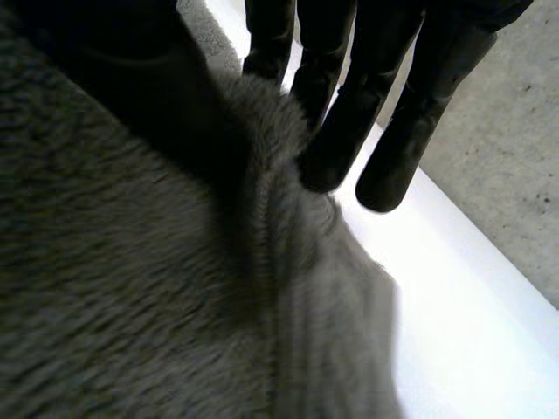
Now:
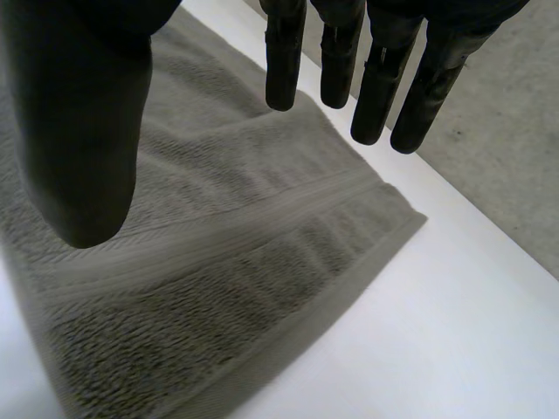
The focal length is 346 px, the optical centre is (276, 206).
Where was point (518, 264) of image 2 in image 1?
out of view
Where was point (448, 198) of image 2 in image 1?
[532, 308]
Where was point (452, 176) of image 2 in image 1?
[527, 265]
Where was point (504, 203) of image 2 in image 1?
out of view
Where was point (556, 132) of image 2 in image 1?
out of view
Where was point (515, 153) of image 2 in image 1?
out of view
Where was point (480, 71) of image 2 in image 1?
out of view
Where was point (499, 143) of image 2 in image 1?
out of view
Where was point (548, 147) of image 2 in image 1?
out of view
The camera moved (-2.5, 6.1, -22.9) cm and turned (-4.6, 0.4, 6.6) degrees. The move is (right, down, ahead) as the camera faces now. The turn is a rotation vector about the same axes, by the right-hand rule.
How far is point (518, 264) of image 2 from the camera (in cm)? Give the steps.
Same point in image 1: out of view, so can't triangulate
Depth ~ 52.7 cm
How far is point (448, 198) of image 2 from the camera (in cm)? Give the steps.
Same point in image 1: (532, 308)
Lens distortion: small
Corrected for the turn = (532, 308) rotated by (4.6, -0.4, -6.6) degrees = (532, 249)
Parallax in x = 532 - 448 = 84 px
Pixels from centre = 532 - 276 = 256 px
Depth = (focal length * move right - pixels from centre * move ahead) / parallax = (346 * (-2.5) - 256 * (-22.9)) / 84 = (-865 - (-5862.4)) / 84 = 4997.4 / 84 = 59.5 cm
